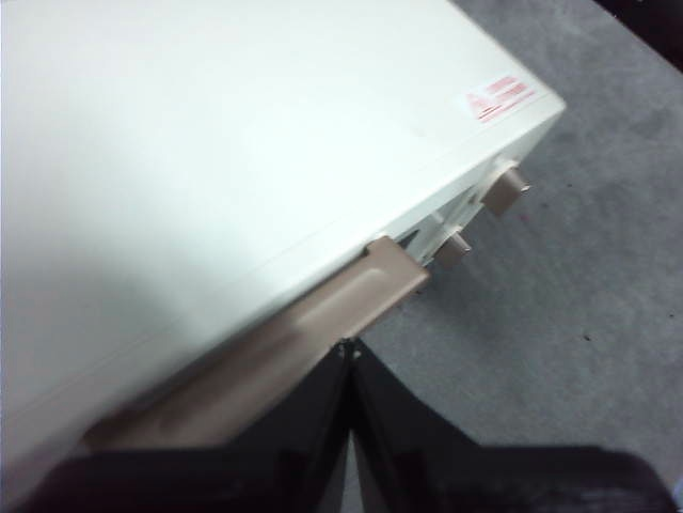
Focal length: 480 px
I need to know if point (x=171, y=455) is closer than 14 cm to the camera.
Yep

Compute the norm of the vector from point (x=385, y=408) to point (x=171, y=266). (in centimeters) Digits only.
10.8

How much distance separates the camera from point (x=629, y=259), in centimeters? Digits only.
51.4

